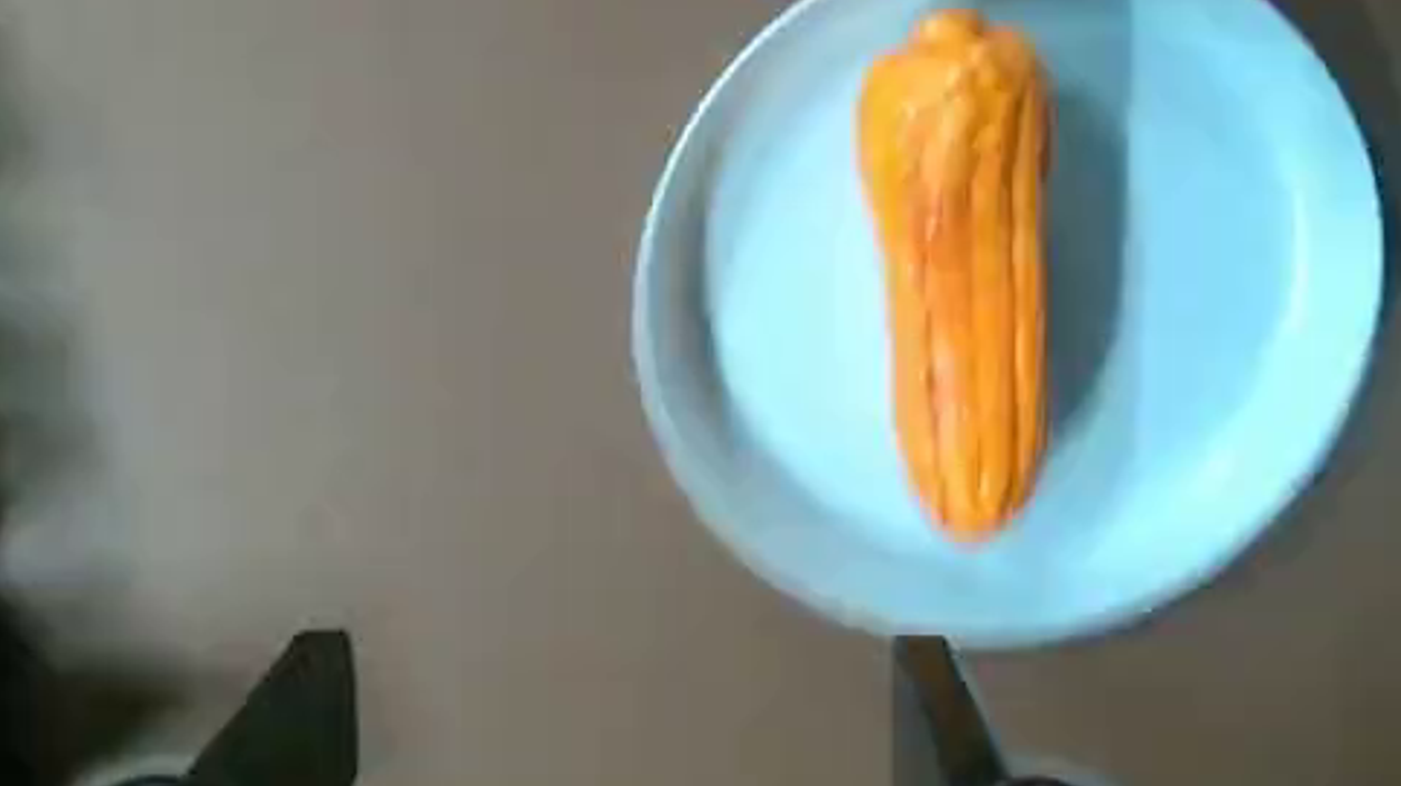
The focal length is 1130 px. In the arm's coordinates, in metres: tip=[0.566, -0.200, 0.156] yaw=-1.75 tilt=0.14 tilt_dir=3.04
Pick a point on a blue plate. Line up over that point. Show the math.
Blue plate: at (1213, 189)
Where the gripper would land: (653, 346)
Gap right in the picture: about 0.145 m
Gap up in the picture: about 0.037 m
Picture right, in the arm's axes = (cos(yaw), sin(yaw)) = (cos(-1.75), sin(-1.75)) = (-0.178, -0.984)
Picture up, in the arm's axes = (-sin(yaw), cos(yaw)) = (0.984, -0.178)
Move = gap right * picture right + gap up * picture up = 0.145 * (-0.178, -0.984) + 0.037 * (0.984, -0.178) = (0.011, -0.149) m
New position = tip + move = (0.566, -0.200) + (0.011, -0.149) = (0.577, -0.349) m
Length of the move = sqrt(0.011^2 + (-0.149)^2) = 0.149 m
Lined up already (within 0.02 m)? 0.149 >= 0.02, so no
